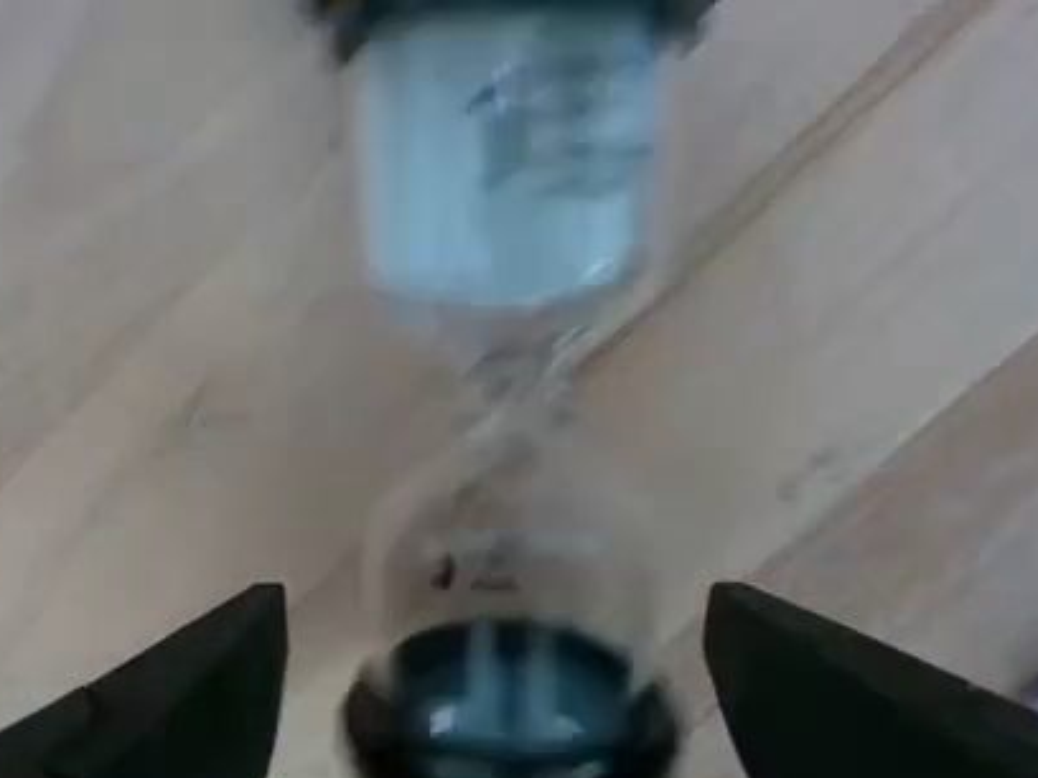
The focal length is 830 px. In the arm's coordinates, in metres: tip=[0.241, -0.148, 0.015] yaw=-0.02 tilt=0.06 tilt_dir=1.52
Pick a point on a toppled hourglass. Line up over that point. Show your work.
Toppled hourglass: pixel (510, 433)
Where the gripper would land: (492, 609)
Offset right in the image ≈ 0.004 m
Offset up in the image ≈ 0.020 m
Image right, in the arm's axes = (cos(yaw), sin(yaw)) = (cos(-0.02), sin(-0.02)) = (1.000, -0.020)
Image up, in the arm's axes = (-sin(yaw), cos(yaw)) = (0.020, 1.000)
Move = offset right × image right + offset up × image up = 0.004 × (1.000, -0.020) + 0.020 × (0.020, 1.000) = (0.004, 0.020) m
New position = tip + move = (0.241, -0.148) + (0.004, 0.020) = (0.245, -0.128) m
Length of the move = √(0.004² + 0.020²) = 0.02040 m
Lined up before the move (within 0.02 m)? 0.02040 ≥ 0.02, so no
